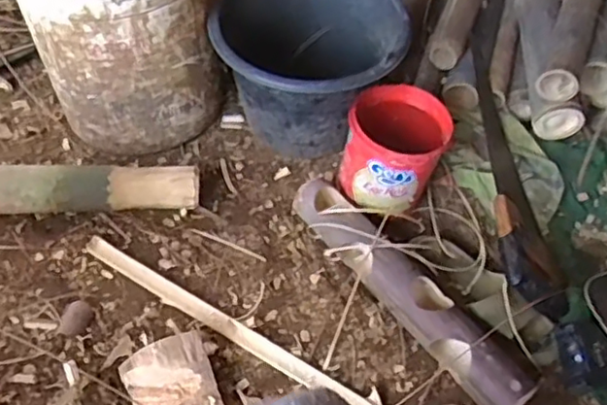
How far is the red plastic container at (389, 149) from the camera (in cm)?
96.0
